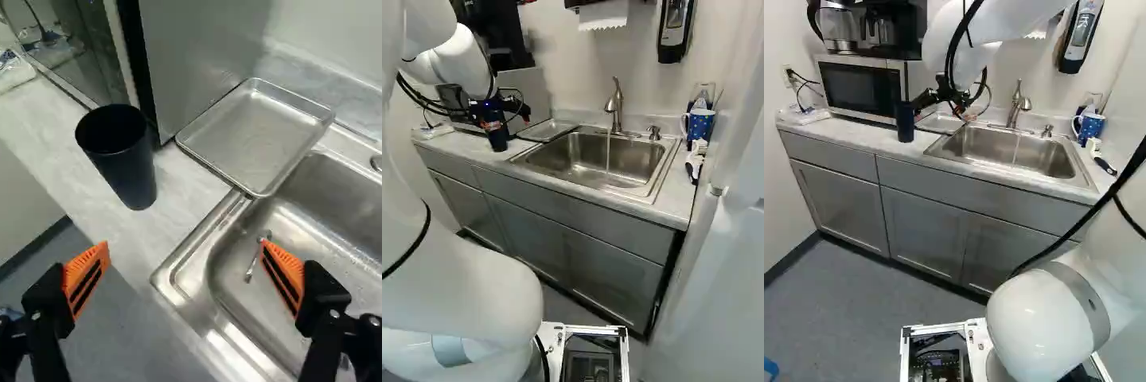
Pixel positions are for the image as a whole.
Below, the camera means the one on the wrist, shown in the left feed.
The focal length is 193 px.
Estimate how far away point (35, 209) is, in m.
1.03
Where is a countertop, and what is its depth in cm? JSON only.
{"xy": [23, 132], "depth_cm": 46.8}
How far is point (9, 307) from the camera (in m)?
1.06
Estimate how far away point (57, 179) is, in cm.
40.5
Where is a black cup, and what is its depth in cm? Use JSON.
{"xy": [134, 176], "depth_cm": 26.6}
